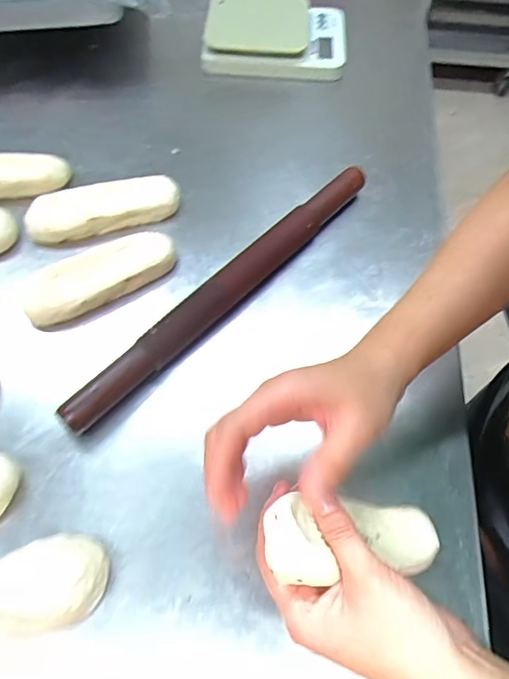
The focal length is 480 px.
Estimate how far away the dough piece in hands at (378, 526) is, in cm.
30.5
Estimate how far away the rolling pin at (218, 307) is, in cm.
46.0
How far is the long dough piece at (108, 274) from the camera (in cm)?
46.6
